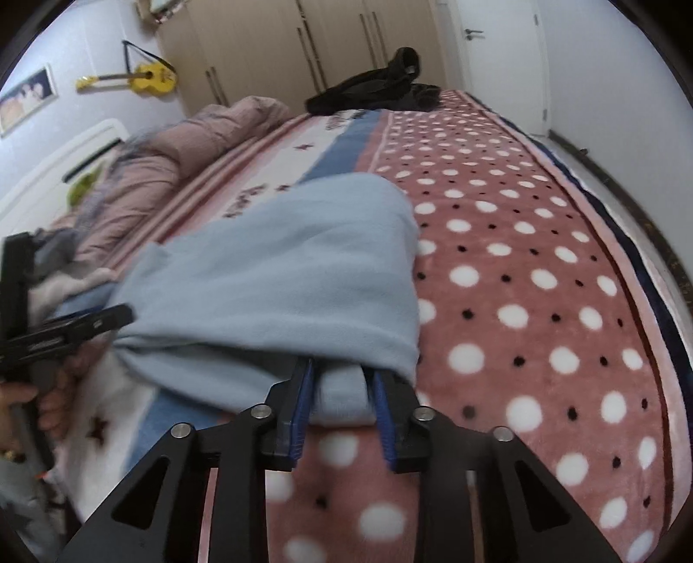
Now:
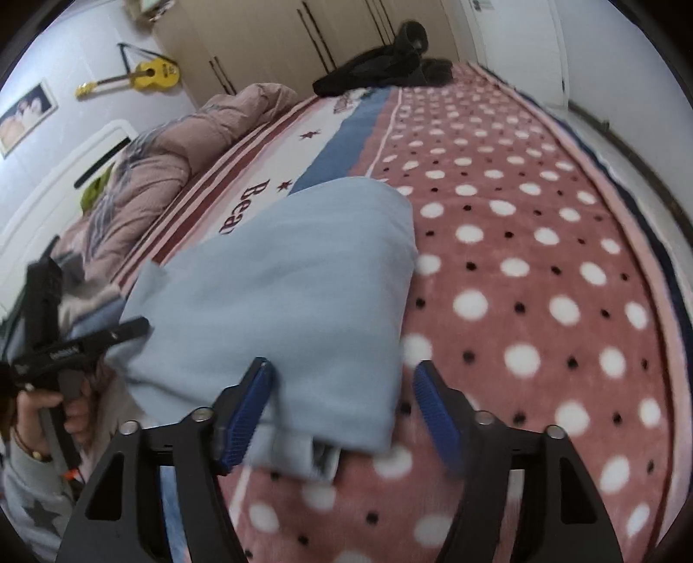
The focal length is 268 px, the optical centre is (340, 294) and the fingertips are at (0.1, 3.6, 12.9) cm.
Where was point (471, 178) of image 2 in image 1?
[458, 185]
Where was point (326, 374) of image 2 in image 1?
[354, 314]
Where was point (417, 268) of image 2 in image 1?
[417, 249]
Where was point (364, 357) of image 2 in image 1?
[387, 300]
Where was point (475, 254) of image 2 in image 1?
[465, 240]
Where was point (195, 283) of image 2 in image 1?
[200, 260]
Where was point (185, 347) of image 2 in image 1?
[197, 310]
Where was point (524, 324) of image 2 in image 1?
[512, 290]
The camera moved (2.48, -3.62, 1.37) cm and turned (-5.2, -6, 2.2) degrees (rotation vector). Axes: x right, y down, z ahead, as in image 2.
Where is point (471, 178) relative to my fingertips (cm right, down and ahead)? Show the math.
In image 1: (458, 185)
Lens distortion: significant, but it mostly cancels in the depth
Without the rotation = (458, 185) rotated by (5.2, 6, -2.2) degrees = (494, 143)
Parallax in y = 143 - 178 = -35 px
Pixels from centre = 143 - 294 = -151 px
Depth = (focal length × move down - pixels from centre × move ahead) / parallax = (268 × (-3.62) - (-151) × 1.37) / (-35) = (-970.16 - (-206.87)) / (-35) = -763.29 / (-35) = 21.8 cm
Right of the camera ≈ 12.7 cm
Down from the camera ≈ -11.2 cm
Offset = (right, down, depth) - fingertips = (12.7, -11.2, 21.8) - (0.1, 3.6, 12.9) = (12.6, -14.8, 8.9) cm
If I closed now, would that point be between the fingertips? no
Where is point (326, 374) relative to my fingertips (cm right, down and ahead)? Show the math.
In image 1: (354, 314)
Lens distortion: small
Without the rotation = (354, 314) rotated by (5.2, 6, -2.2) degrees = (383, 289)
Parallax in y = 289 - 374 = -85 px
Pixels from centre = 289 - 294 = -5 px
Depth = (focal length × move down - pixels from centre × move ahead) / parallax = (268 × (-3.62) - (-5) × 1.37) / (-85) = (-970.16 - (-6.85)) / (-85) = -963.31 / (-85) = 11.3 cm
Right of the camera = (x - centre x) × depth / focal length = (326 - 340) × 11.3 / 268 = -0.6 cm
Down from the camera = (y - centre y) × depth / focal length = (374 - 294) × 11.3 / 268 = 3.4 cm
Offset = (right, down, depth) - fingertips = (-0.6, 3.4, 11.3) - (0.1, 3.6, 12.9) = (-0.7, -0.2, -1.6) cm
If I closed now, would that point be between the fingertips? yes
